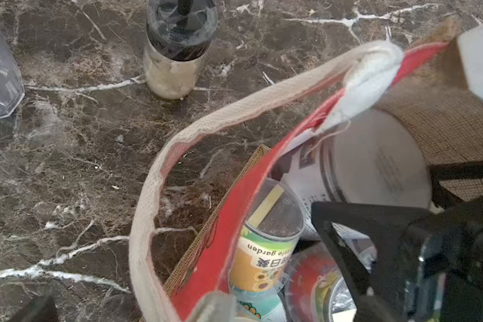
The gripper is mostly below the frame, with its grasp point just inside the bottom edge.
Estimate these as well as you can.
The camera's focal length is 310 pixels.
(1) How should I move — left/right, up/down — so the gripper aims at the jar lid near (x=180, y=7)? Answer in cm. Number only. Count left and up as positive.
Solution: (+2.1, +6.5)
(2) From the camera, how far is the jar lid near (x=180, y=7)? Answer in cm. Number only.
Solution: 25.2
